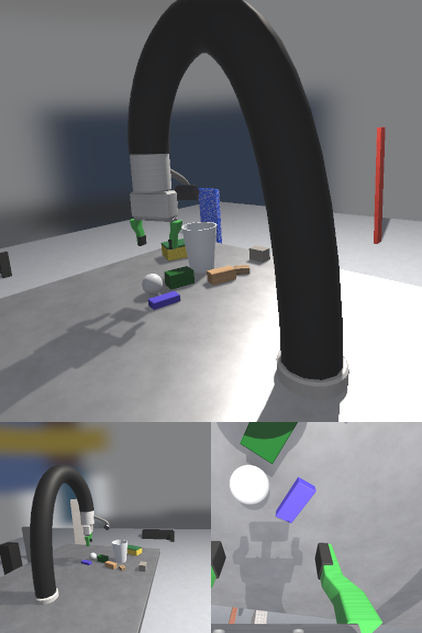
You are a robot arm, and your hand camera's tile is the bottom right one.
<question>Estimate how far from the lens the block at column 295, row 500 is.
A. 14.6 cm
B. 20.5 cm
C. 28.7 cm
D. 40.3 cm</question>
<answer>B</answer>
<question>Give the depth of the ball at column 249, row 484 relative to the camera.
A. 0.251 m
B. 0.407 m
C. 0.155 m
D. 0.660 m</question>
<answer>C</answer>
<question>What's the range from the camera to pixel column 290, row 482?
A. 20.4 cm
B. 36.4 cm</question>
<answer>A</answer>
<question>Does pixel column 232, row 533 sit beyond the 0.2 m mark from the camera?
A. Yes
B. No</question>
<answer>A</answer>
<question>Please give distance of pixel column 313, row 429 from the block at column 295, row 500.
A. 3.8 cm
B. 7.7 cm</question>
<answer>B</answer>
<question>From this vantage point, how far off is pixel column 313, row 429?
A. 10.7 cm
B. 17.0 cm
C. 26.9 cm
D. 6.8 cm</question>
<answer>B</answer>
